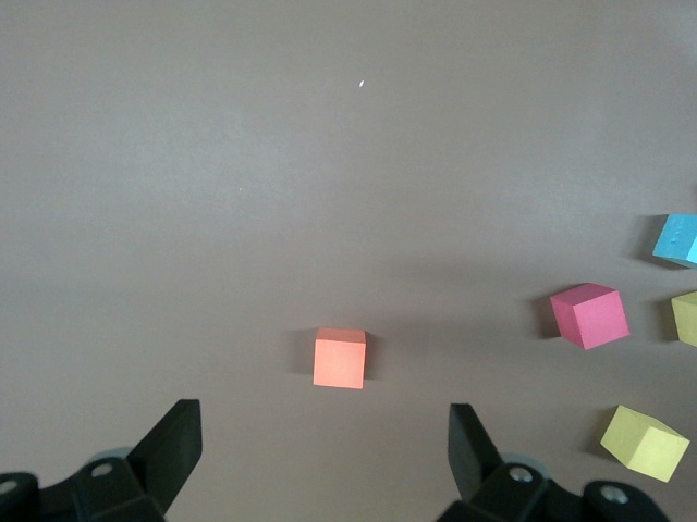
The actual distance between the surface at <439, 277> and the surface at <199, 182> is close to 34 cm.
Relative to the camera, the surface at <576, 500> sits at a depth of 10 cm.
The camera's distance to the surface at <439, 277> comes out to 57 cm.
The real-world distance between the surface at <279, 141> and the surface at <675, 425> is approximately 69 cm.
The surface at <199, 182> is at a depth of 56 cm.
